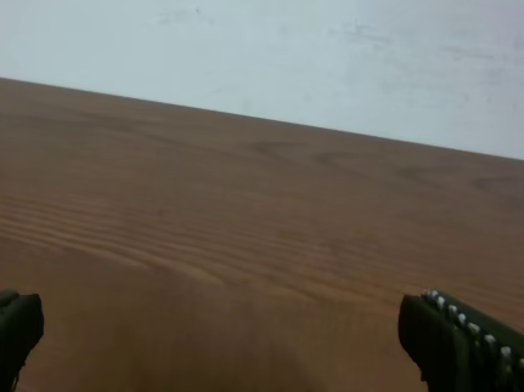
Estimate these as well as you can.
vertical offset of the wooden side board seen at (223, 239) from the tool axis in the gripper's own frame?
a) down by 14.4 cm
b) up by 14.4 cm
a
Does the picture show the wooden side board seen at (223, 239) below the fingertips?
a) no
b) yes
a
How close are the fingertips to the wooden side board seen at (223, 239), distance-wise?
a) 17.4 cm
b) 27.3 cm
b
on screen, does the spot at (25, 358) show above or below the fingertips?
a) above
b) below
b
